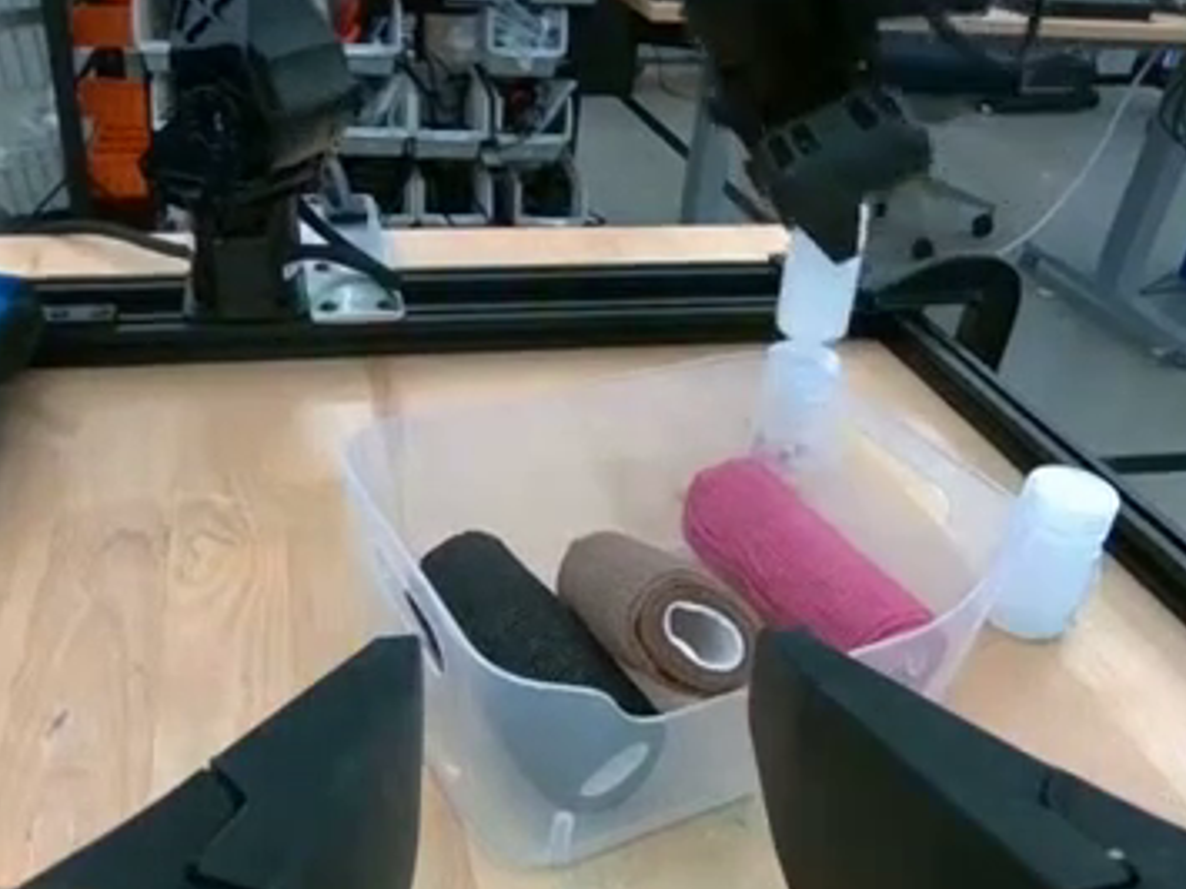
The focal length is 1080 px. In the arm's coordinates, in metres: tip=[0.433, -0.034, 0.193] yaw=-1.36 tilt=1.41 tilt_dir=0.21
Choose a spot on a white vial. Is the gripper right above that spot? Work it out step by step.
White vial: at (1070, 502)
Spot straight below the gripper: below the image
Gap right in the image ≈ 0.206 m
Gap up in the image ≈ 0.249 m
Image right, in the arm's axes = (cos(yaw), sin(yaw)) = (cos(-1.36), sin(-1.36)) = (0.209, -0.978)
Image up, in the arm's axes = (-sin(yaw), cos(yaw)) = (0.978, 0.209)
Move = gap right × image right + gap up × image up = 0.206 × (0.209, -0.978) + 0.249 × (0.978, 0.209) = (0.287, -0.149) m
Goal = tip + move = (0.433, -0.034) + (0.287, -0.149) = (0.720, -0.183) m
Distance to move = √(0.287² + (-0.149)²) = 0.323 m
Lined up (within 0.02 m)? 0.323 ≥ 0.02, so no
